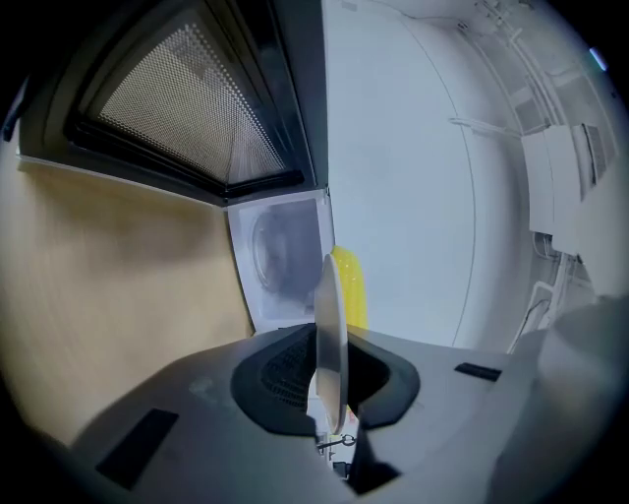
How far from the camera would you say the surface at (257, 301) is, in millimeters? 328 millimeters from the camera.
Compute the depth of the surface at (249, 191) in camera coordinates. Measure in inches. I'd estimate 9 inches.
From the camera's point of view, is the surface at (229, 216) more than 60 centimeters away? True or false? False
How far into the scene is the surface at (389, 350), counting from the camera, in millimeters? 61 millimeters from the camera.
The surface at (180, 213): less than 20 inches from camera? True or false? True
